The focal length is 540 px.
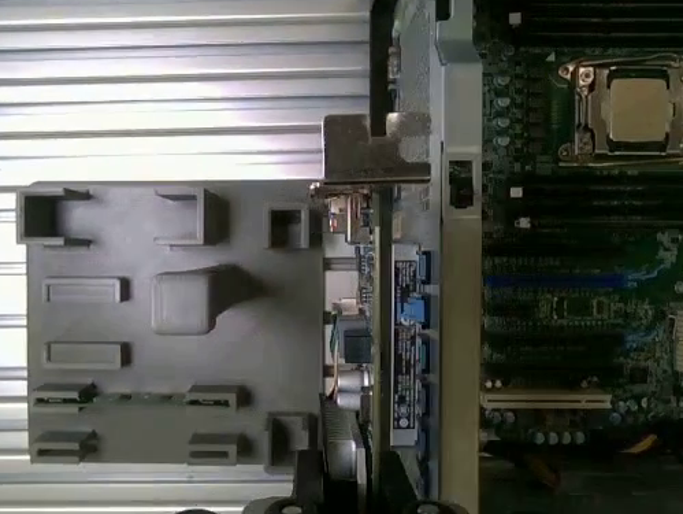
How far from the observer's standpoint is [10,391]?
0.39 meters

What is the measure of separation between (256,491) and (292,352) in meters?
0.11

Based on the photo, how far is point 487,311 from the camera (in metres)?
0.38

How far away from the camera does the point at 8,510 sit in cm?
39.1

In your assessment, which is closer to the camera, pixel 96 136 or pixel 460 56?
pixel 460 56

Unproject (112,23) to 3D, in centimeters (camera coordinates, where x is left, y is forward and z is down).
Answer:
(17.1, 39.1, -17.5)

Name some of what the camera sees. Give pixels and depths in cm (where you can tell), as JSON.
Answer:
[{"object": "fixture plate", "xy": [95, 254], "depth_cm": 38.1}, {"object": "slatted bench", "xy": [143, 62], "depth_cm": 39.1}, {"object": "gpu", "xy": [355, 322]}]

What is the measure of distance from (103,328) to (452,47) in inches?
11.83

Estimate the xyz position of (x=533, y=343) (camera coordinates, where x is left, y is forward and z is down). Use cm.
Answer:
(-13.2, 38.0, 6.0)

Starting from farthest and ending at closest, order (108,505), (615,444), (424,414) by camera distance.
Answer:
(108,505), (615,444), (424,414)

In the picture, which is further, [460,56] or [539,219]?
[539,219]

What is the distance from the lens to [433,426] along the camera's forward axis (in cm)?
23.8

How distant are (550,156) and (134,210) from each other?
295 millimetres

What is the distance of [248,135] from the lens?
0.39 metres

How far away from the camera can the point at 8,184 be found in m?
0.39

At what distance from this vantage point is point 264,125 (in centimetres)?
39.5

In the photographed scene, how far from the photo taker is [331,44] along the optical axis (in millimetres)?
397

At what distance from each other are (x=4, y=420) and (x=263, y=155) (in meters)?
0.28
